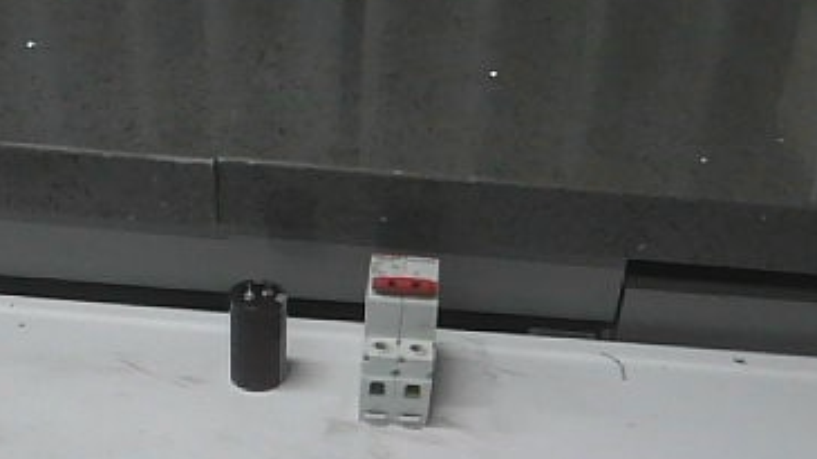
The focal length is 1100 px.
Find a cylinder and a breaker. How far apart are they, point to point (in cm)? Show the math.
Cylinder: at (254, 301), depth ≈ 54.8 cm
Breaker: at (404, 285), depth ≈ 53.1 cm
Difference in the image plane ≈ 7.4 cm
Depth difference = 54.8 - 53.1 = 1.7 cm
Total distance = sqrt(difference in the image plane^2 + depth difference^2) = sqrt(7.4^2 + 1.7^2) = 7.6 cm
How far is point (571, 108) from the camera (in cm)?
66.4
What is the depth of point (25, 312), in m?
0.625
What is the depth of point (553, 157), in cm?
60.3
